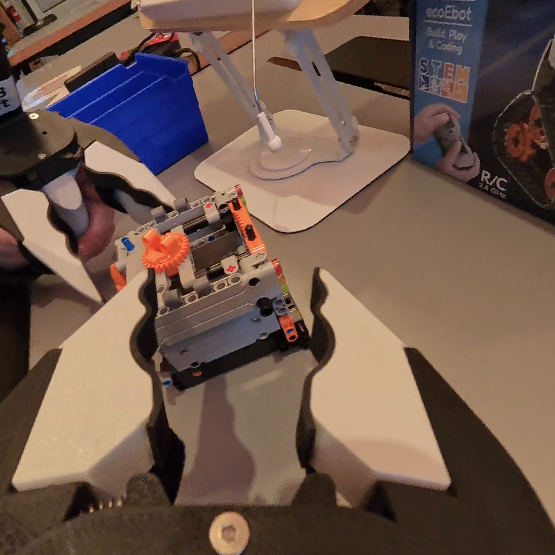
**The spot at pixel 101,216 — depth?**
27.5 centimetres.

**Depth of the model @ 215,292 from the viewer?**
16.2 centimetres.

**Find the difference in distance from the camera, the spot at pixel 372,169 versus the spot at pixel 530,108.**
12.1 centimetres.

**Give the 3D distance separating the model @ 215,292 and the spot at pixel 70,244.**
12.0 centimetres.

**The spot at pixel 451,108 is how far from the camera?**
28.4 centimetres.

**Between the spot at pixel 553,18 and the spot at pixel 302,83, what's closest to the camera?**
The spot at pixel 553,18.

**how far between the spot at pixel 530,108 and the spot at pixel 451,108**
6.1 centimetres.

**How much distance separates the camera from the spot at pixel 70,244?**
20.8 centimetres.

